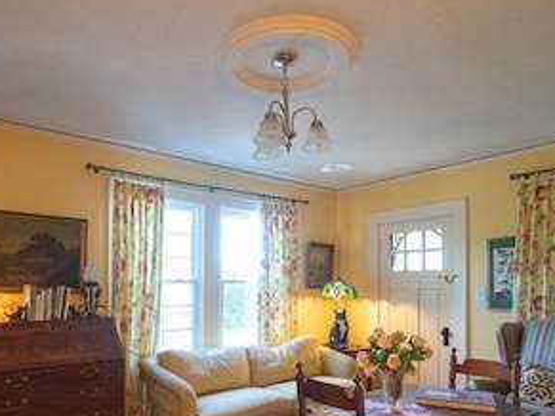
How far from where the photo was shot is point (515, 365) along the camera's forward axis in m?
2.43

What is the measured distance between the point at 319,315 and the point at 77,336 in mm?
2854

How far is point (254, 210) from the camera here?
4.58 m

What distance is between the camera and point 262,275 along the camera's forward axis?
175 inches

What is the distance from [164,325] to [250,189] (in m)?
1.64

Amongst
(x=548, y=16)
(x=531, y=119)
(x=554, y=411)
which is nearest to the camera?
(x=548, y=16)

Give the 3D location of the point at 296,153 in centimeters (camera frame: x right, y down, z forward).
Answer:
(14, -45, 406)

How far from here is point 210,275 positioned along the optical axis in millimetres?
4124

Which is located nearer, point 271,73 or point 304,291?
point 271,73

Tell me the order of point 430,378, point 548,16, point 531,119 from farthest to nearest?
1. point 430,378
2. point 531,119
3. point 548,16

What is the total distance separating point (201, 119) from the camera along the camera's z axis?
3158mm

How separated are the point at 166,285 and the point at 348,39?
2.64 meters

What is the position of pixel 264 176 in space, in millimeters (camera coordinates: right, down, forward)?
(-175, -285, 4716)

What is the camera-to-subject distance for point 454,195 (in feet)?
14.5

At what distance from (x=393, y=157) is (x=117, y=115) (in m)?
2.46

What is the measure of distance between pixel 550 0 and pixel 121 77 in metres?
2.09

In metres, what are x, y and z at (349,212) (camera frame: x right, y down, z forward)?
(0.84, 0.12, 5.37)

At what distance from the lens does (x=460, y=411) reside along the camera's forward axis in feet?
7.28

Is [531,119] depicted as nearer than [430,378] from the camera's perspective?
Yes

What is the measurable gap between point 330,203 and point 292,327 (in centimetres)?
164

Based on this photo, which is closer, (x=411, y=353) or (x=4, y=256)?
(x=411, y=353)

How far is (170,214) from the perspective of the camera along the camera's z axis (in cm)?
401

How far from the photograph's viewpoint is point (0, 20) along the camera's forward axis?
1998 mm
